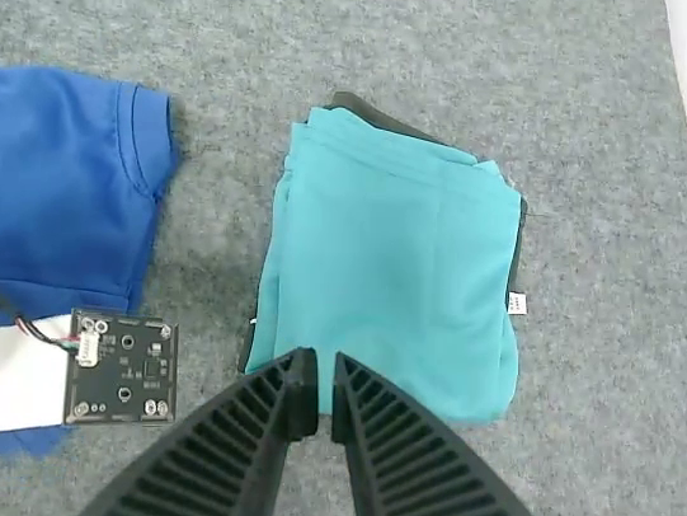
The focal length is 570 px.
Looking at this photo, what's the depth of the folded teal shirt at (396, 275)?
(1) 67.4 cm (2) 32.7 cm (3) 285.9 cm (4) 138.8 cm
(2) 32.7 cm
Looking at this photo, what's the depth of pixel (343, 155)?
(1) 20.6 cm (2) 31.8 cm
(2) 31.8 cm
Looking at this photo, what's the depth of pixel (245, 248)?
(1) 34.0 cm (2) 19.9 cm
(1) 34.0 cm
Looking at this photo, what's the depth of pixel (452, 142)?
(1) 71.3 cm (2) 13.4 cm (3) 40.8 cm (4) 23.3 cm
(3) 40.8 cm
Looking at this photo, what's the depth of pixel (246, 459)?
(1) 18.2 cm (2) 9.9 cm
(2) 9.9 cm
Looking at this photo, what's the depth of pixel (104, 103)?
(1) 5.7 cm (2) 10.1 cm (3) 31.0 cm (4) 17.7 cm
(3) 31.0 cm
